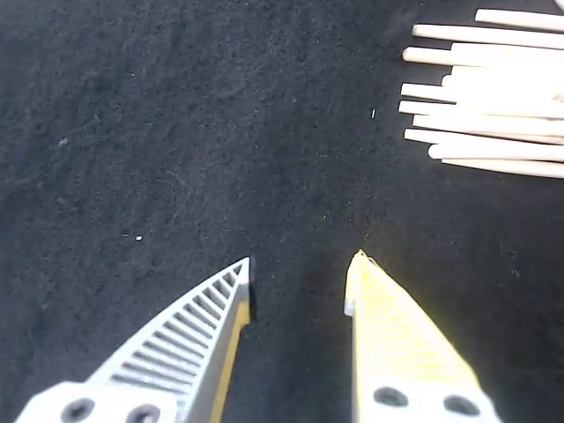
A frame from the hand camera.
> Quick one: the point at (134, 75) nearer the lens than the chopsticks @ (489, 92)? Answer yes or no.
no
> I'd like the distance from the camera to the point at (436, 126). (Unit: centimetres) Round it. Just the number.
17
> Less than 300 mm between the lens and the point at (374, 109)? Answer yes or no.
yes
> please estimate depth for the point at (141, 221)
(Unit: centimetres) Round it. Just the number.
17
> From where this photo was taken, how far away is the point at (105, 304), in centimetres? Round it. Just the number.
16
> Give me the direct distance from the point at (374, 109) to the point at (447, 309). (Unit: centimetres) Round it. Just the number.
9
